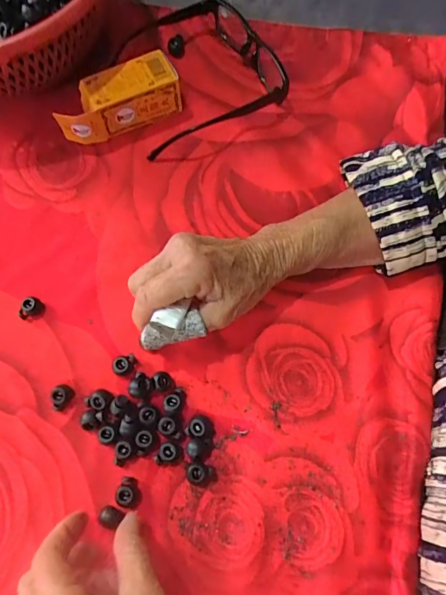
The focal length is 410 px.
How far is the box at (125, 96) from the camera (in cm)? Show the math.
Opposite edges: (57, 124), (178, 76)
True size ≈ 12.1 cm
Size in pixels = √((178 − 57)² + (124 − 76)²) = 130 px
Distance from the camera = focal length × true size / size in pixels = 410 × 12.1 / 130 = 38.2 cm
